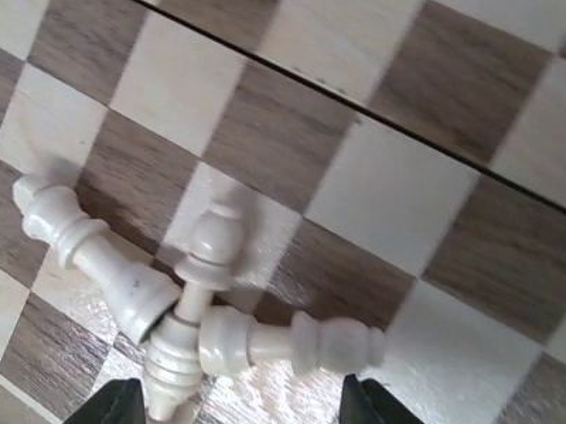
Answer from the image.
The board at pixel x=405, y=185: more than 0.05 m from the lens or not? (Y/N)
Y
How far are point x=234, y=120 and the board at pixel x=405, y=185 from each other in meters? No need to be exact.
The real-world distance between point x=234, y=120 and the board at pixel x=405, y=185 is approximately 0.04 m.
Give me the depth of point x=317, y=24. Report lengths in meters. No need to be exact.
Point x=317, y=24 sits 0.13 m from the camera.
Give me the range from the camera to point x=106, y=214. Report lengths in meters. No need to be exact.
The image puts point x=106, y=214 at a depth of 0.15 m.
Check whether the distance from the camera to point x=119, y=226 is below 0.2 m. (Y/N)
Y
